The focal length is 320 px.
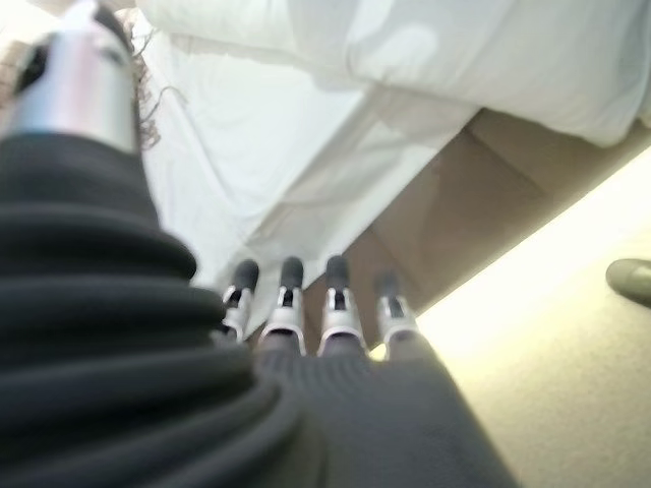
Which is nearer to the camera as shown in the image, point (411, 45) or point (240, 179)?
point (411, 45)

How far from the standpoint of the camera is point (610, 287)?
0.486m

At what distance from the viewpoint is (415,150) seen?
481 mm

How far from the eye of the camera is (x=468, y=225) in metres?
0.452

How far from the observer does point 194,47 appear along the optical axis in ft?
2.550

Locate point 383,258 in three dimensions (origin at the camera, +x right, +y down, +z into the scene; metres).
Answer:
(0.130, 0.058, 0.518)

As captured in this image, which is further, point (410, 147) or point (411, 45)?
point (410, 147)

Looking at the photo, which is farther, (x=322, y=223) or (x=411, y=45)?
(x=322, y=223)

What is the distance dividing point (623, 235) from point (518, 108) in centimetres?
32.7

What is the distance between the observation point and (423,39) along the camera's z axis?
0.328 meters

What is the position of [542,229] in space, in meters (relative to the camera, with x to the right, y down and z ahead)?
(0.318, 0.008, 0.434)

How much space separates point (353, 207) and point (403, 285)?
145 mm

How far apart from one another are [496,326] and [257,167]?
0.496 metres

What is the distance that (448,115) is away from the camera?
45.5 centimetres

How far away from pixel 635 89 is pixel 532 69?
95 mm

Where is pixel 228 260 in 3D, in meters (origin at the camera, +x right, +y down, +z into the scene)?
(-0.130, 0.064, 0.545)

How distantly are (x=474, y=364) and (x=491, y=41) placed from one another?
1.686ft

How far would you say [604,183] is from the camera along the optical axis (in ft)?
1.371

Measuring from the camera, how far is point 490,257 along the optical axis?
0.445 m

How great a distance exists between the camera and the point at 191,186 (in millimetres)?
647

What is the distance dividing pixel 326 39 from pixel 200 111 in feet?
1.311
